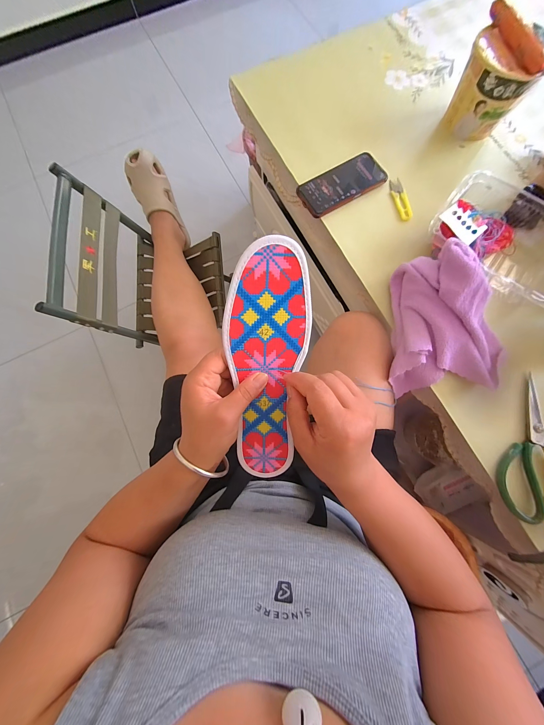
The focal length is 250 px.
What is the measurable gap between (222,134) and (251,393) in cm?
148.1

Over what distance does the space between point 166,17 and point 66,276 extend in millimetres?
1956

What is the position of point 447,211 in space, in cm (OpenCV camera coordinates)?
(28.2, -24.2, 39.5)

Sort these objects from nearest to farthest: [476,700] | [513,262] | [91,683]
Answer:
[91,683]
[476,700]
[513,262]

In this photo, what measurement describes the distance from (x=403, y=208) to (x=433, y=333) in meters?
0.260

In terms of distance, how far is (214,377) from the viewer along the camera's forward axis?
248 millimetres

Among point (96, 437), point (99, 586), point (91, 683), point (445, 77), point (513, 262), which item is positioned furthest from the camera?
point (96, 437)

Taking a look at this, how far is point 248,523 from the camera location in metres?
0.262

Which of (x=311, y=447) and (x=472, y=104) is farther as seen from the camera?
(x=472, y=104)

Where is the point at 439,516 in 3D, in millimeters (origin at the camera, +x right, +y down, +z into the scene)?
(385, 354, 566)

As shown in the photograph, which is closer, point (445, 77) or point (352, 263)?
point (352, 263)

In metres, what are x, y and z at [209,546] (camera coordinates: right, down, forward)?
(-0.060, 0.177, 0.236)

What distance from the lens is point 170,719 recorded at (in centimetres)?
14.8

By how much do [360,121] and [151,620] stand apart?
2.732ft

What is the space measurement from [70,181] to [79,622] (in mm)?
757

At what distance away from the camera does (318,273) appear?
63.2 centimetres

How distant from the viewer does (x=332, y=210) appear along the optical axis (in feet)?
1.506

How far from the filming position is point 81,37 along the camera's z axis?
1482mm

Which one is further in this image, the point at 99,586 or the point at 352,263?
the point at 352,263

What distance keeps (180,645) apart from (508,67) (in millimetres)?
844

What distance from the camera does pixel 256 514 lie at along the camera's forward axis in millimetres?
282

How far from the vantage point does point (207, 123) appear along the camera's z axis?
3.852ft

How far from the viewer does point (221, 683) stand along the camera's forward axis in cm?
16.7
